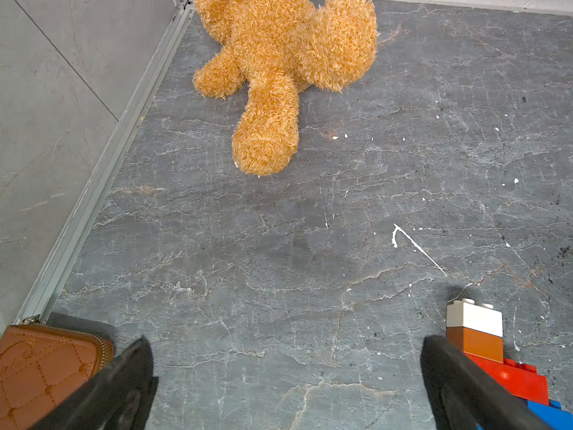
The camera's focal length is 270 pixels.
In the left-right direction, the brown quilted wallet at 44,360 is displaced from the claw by 8.5 inches left.
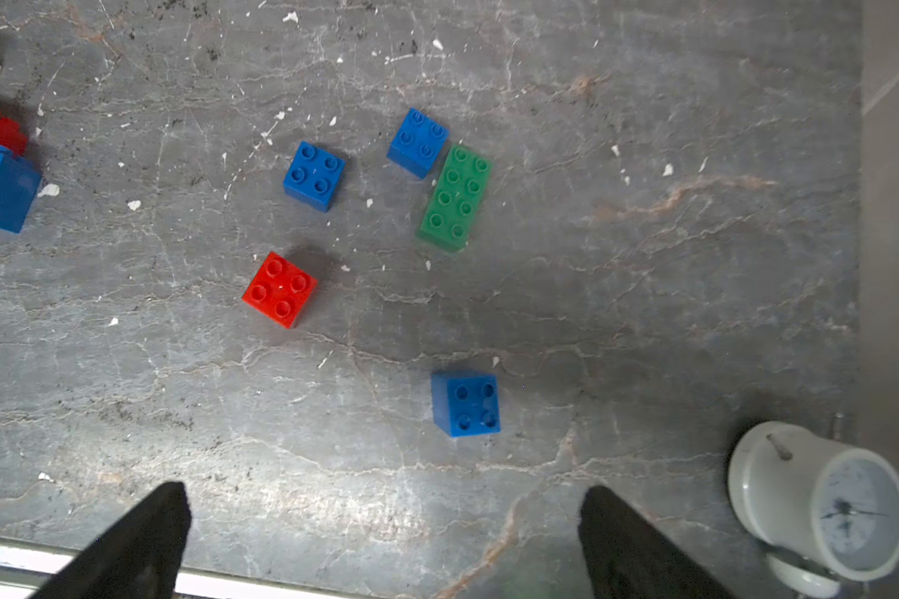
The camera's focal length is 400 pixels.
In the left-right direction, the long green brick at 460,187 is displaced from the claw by 1.9 inches right.
